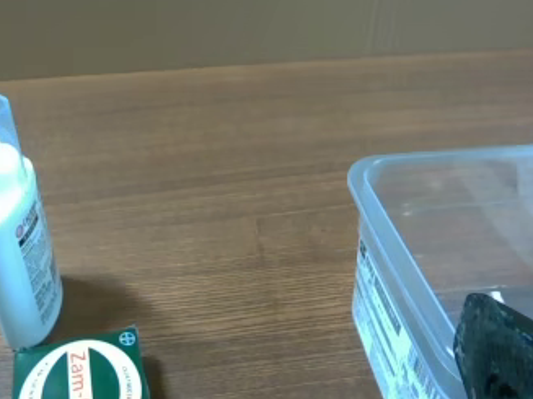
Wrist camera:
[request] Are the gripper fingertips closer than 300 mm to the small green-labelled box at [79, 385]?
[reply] yes
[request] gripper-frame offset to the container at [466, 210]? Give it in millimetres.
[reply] 144 mm right, 94 mm down and 171 mm forward
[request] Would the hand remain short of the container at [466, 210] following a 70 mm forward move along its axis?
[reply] yes
